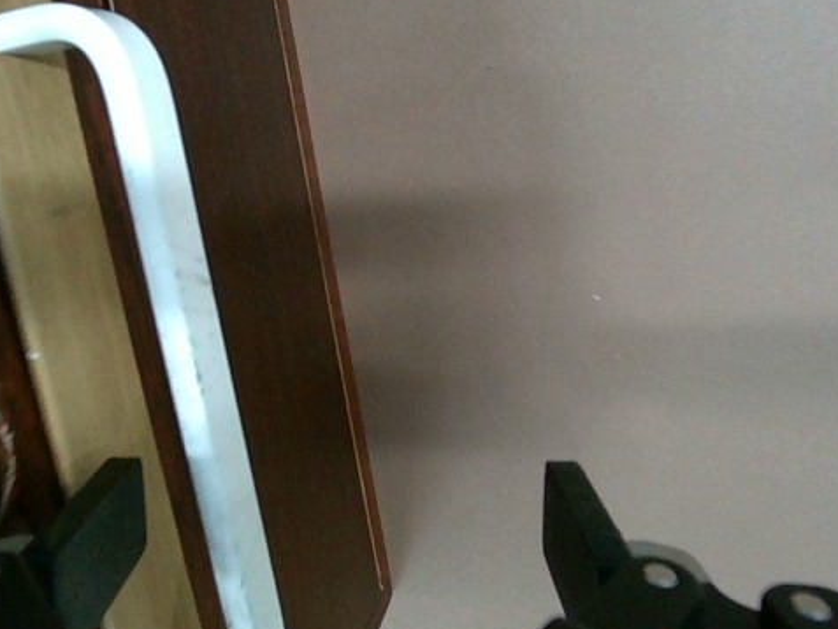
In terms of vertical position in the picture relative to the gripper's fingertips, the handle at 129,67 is further up.
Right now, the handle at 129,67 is 10.9 centimeters from the gripper tips.
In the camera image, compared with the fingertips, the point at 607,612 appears lower.
